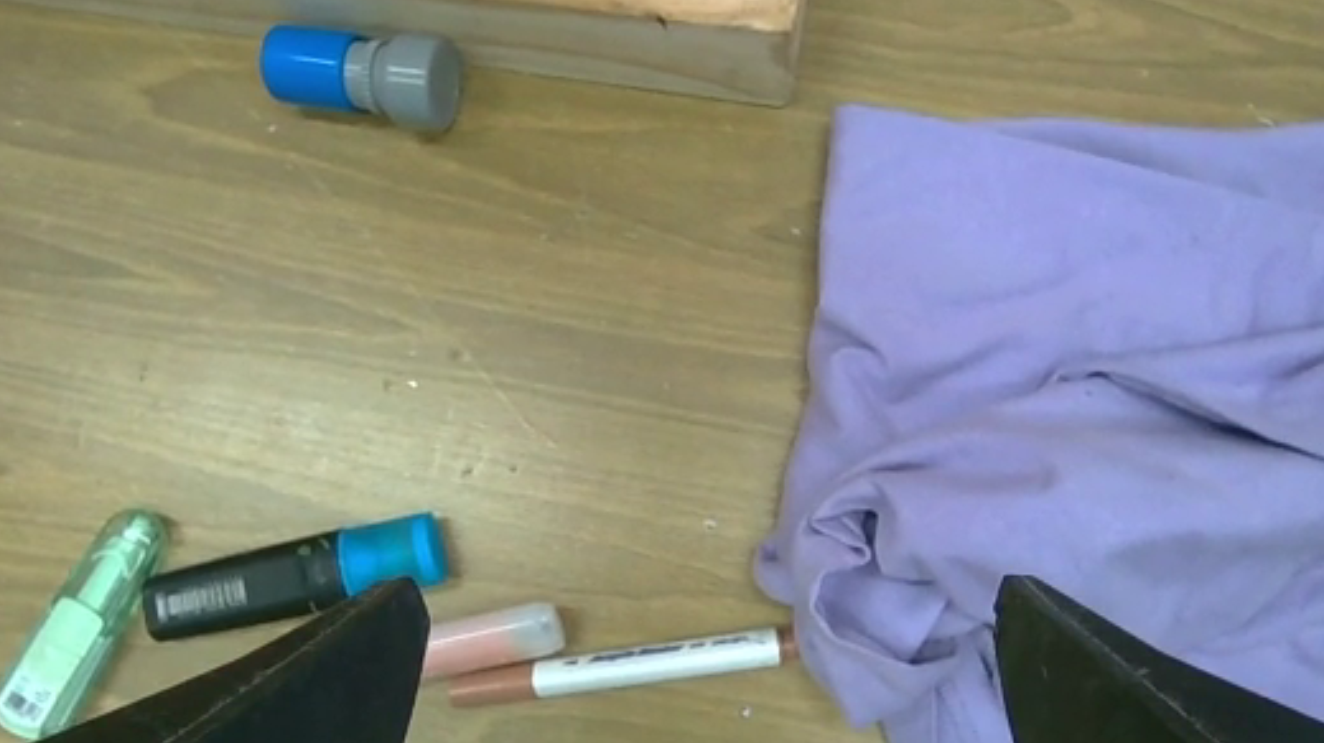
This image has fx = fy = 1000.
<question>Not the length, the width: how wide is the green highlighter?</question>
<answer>2.5 cm.</answer>
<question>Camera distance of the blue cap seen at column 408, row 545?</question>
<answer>34.5 cm.</answer>
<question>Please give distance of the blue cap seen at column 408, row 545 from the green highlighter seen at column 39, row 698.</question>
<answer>13.8 cm.</answer>
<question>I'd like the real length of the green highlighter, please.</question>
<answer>8.7 cm.</answer>
